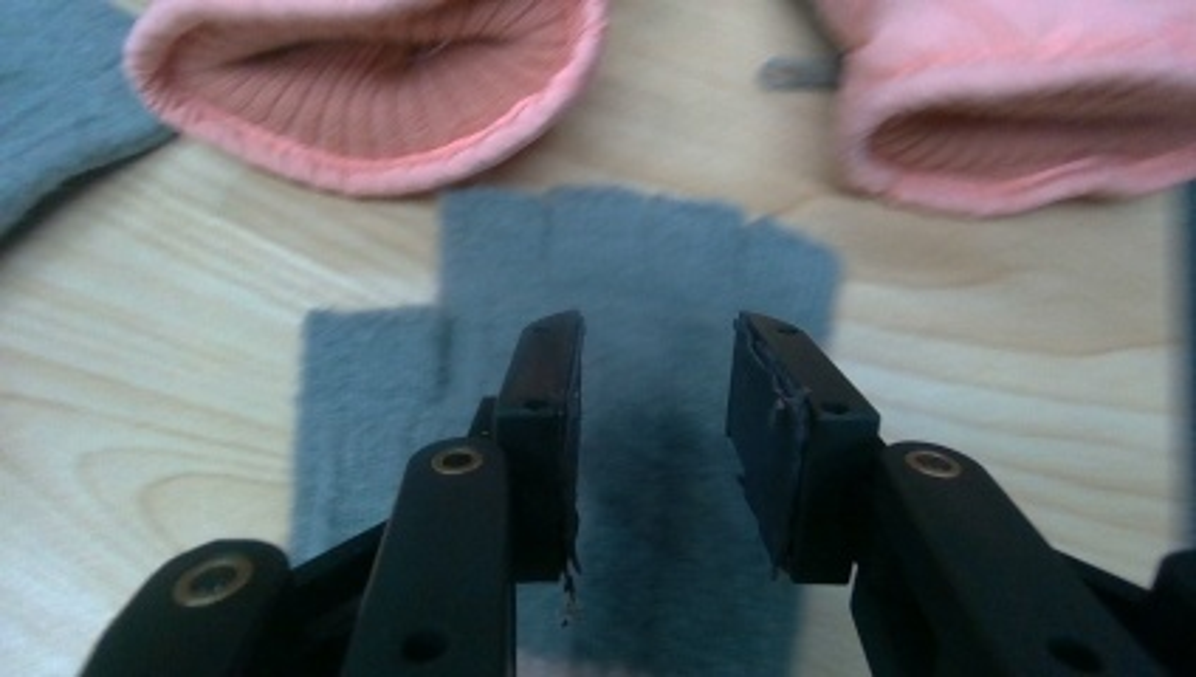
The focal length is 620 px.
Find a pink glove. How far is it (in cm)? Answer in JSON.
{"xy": [376, 97], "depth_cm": 13.6}
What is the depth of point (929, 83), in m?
0.122
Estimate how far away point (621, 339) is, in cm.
11.9
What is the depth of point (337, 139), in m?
0.142
